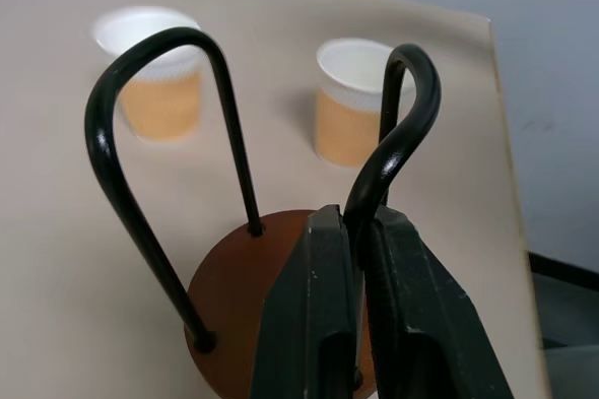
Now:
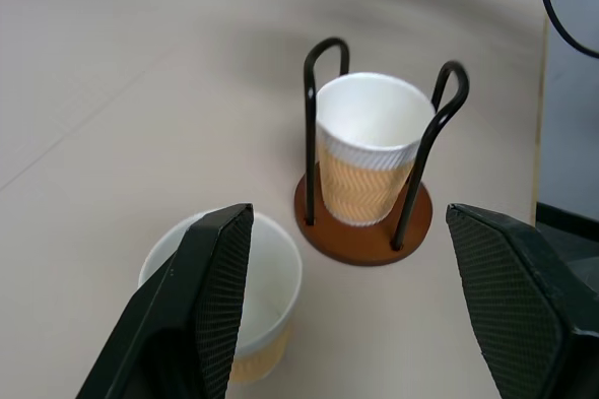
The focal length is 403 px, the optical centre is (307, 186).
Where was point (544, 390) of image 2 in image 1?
on the gripper
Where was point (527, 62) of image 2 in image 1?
[486, 131]
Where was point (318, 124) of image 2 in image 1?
moved
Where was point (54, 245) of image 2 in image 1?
out of view
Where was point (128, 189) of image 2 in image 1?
out of view
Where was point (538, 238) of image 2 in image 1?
on the gripper
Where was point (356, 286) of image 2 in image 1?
out of view
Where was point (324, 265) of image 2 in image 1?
out of view
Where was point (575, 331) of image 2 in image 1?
on the gripper
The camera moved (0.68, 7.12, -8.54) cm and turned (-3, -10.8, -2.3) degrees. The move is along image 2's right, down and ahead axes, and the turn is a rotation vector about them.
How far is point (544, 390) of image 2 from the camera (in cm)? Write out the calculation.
Match in image 1: it moves with the camera, so can't triangulate
Depth ≈ 6.3 cm
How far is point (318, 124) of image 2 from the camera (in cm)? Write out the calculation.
Match in image 1: it moved, so can't triangulate
Depth ≈ 23.6 cm
